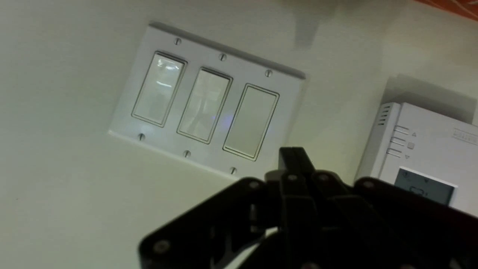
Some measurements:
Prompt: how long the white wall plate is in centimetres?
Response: 16.4 cm

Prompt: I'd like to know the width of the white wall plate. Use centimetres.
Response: 11.6 cm

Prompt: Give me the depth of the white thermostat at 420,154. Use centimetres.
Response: 24.4 cm

